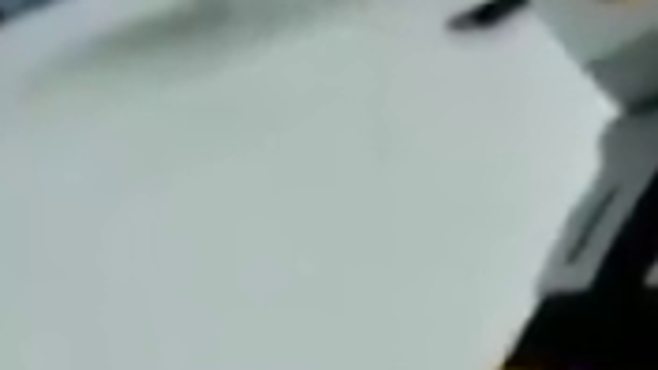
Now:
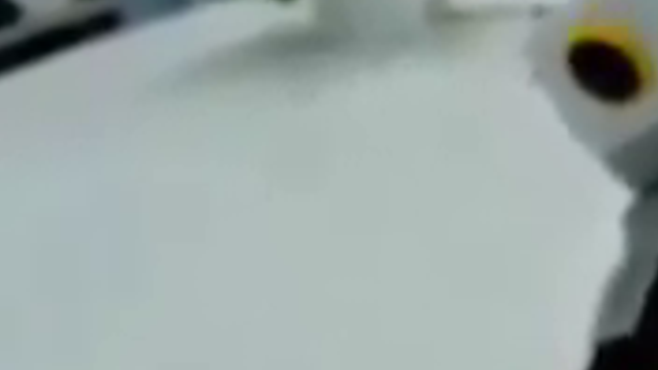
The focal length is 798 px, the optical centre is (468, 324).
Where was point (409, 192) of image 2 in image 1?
[304, 203]
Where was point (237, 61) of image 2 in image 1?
[123, 45]
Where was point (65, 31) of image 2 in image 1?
out of view
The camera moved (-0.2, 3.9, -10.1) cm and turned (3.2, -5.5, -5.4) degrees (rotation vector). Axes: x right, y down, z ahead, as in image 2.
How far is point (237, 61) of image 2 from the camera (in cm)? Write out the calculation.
Match in image 1: (123, 45)
Lens distortion: too large to triangulate
Depth by eye: about 89.3 cm
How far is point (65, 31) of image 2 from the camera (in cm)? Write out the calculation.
Match in image 1: out of view, so can't triangulate
Depth by eye: about 243.9 cm
